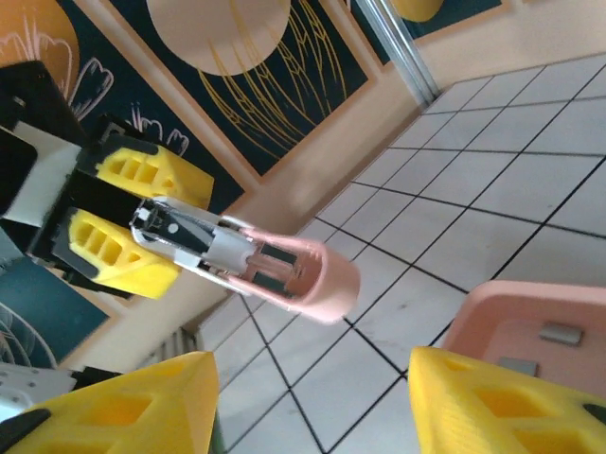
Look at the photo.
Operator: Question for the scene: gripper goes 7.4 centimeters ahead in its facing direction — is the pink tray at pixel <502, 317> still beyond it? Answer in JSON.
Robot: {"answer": true}
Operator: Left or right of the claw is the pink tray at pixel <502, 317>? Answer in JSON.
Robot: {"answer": "right"}
